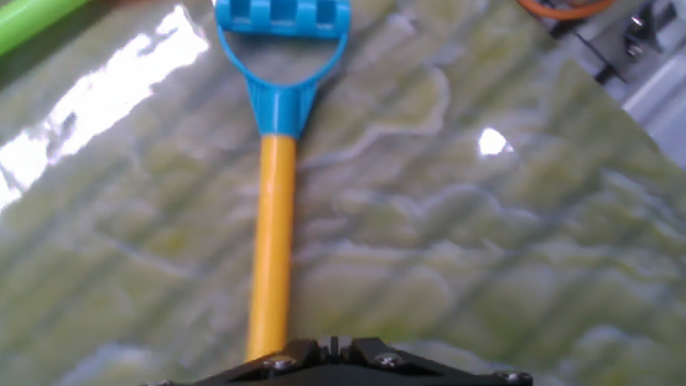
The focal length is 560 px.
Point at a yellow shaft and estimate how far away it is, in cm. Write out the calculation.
Position in the image: (276, 180)
Edge pixels: (257, 247), (290, 249)
Size in the image = √((290 - 257)² + (249 - 247)²) = 33 px
True size ≈ 1.8 cm
Distance from the camera = focal length · true size / size in the image = 560 · 1.8 / 33 = 30.5 cm
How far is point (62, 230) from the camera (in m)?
0.324
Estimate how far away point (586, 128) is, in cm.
34.0
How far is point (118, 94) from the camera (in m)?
0.332
